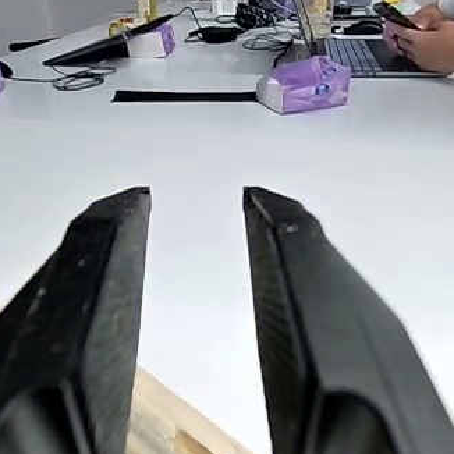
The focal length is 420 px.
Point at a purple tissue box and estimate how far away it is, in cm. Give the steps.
Location: (314, 84)
Opposite edges: (258, 92), (349, 78)
Size in the image = √((349 − 258)² + (92 − 78)²) = 92 px
Physical size ≈ 13.5 cm
Depth = focal length × physical size / size in the image = 420 × 13.5 / 92 = 61.6 cm
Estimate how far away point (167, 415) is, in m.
0.205
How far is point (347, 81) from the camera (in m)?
0.629
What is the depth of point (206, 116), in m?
0.636
